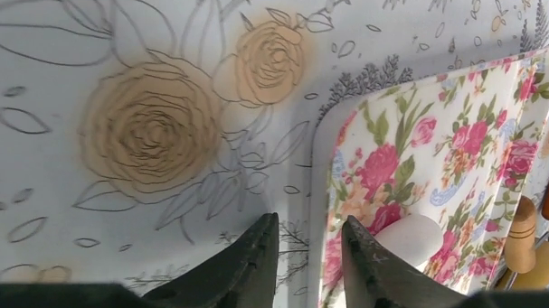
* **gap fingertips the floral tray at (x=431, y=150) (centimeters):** 9
